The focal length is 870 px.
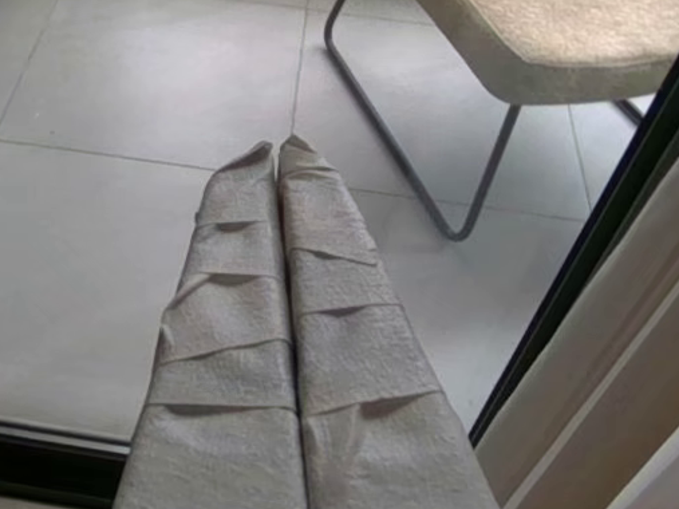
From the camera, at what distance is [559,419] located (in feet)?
1.668

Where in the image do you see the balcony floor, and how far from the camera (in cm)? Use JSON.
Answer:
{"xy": [133, 78], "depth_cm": 147.6}

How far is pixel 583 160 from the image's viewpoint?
4.898 feet

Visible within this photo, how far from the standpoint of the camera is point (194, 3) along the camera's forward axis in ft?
5.283

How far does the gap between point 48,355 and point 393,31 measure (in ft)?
2.907

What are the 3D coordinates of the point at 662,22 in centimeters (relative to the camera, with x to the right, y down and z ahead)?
(43.6, -32.0, 125.5)

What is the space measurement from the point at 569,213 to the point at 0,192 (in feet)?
2.934

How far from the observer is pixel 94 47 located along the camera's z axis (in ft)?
4.932

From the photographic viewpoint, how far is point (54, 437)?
1013 millimetres

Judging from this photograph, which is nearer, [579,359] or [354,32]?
[579,359]

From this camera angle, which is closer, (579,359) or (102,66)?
(579,359)

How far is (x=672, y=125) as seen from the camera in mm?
568

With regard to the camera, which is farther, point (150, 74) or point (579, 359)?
point (150, 74)

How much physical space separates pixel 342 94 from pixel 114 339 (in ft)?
2.028

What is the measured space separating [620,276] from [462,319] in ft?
2.851

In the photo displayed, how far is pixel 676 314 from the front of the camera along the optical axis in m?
0.411

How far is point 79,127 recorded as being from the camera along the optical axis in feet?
4.563

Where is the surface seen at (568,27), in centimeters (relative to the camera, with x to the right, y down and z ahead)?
(30.0, -30.4, 120.6)
